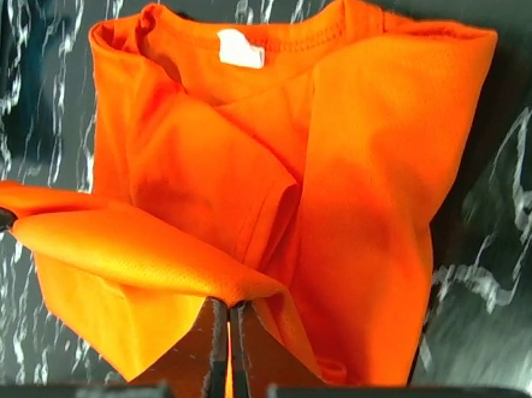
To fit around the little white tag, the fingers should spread 1.6 cm.
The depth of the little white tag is 23.1 cm.
